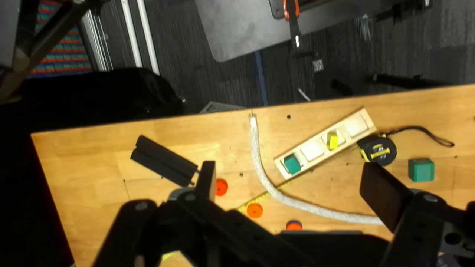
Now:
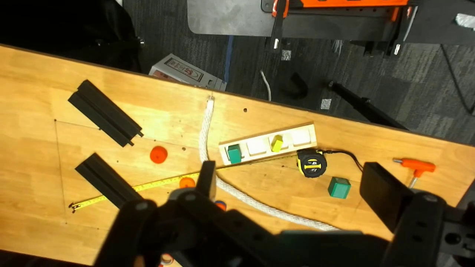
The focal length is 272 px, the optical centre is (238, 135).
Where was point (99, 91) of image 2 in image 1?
[153, 142]
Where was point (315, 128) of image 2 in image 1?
[368, 112]
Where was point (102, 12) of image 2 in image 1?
[145, 86]
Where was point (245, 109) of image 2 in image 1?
[288, 116]
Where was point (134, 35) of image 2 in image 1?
[176, 96]
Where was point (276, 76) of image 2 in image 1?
[315, 89]
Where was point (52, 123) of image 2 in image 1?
[122, 184]
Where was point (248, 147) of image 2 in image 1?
[304, 153]
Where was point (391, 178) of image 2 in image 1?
on the gripper
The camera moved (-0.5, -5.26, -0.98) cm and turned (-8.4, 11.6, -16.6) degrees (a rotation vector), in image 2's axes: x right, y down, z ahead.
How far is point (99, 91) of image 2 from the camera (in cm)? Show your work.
In image 1: (153, 142)
Lens distortion: small
Without the rotation = (153, 142) rotated by (8.4, -11.6, 16.6) degrees = (94, 65)
Disparity in y = 65 - 91 = -26 px
Pixels from centre = 65 - 135 = -70 px
Depth = (focal length · move down - pixels from centre · move ahead) / disparity = (272 · (-5.26) - (-70) · (-0.98)) / (-26) = (-1430.72 - 68.6) / (-26) = -1499.32 / (-26) = 57.7 cm
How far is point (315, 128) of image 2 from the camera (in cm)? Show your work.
In image 1: (368, 112)
Lens distortion: small
Without the rotation = (368, 112) rotated by (8.4, -11.6, 16.6) degrees = (314, 103)
Disparity in y = 103 - 128 = -25 px
Pixels from centre = 103 - 135 = -32 px
Depth = (focal length · move down - pixels from centre · move ahead) / disparity = (272 · (-5.26) - (-32) · (-0.98)) / (-25) = (-1430.72 - 31.36) / (-25) = -1462.08 / (-25) = 58.5 cm
